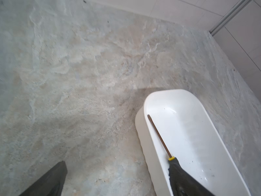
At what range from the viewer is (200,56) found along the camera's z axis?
504mm

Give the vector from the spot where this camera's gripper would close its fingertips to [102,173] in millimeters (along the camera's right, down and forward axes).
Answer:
(-40, 70, 88)

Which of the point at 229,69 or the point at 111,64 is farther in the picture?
the point at 229,69

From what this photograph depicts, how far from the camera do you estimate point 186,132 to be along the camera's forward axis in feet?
0.945

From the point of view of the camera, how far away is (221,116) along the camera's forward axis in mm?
379

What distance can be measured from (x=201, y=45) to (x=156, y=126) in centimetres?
49.9

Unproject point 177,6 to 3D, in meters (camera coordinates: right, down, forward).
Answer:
(0.217, -0.395, 0.532)

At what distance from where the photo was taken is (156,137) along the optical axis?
9.79 inches

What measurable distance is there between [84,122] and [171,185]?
168 mm

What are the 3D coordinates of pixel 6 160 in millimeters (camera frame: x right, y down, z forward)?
(-180, 84, 141)

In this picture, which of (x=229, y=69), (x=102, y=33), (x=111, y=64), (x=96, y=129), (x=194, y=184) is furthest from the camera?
(x=229, y=69)

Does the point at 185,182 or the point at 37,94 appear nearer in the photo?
the point at 185,182

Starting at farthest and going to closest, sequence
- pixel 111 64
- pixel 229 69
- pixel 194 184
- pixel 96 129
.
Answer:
pixel 229 69 → pixel 111 64 → pixel 96 129 → pixel 194 184

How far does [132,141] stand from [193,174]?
5.95 inches

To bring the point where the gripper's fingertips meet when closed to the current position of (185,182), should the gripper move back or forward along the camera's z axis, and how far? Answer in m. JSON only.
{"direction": "back", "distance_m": 0.019}

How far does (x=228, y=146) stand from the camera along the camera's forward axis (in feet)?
1.076

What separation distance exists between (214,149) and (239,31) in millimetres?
750

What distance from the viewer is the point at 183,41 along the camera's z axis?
505 mm

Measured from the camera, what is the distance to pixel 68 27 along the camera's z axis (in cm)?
28.5

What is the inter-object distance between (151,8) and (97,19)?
0.269 metres

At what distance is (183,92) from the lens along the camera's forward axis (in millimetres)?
257

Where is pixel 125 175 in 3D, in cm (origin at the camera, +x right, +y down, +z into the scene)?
(-0.9, 13.1, 19.6)

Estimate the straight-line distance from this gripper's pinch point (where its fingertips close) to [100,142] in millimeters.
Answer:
121

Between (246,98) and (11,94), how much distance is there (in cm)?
77.2

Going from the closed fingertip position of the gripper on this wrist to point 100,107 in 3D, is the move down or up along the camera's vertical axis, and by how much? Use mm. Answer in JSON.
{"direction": "up", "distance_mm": 32}

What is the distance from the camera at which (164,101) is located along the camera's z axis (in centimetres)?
26.8
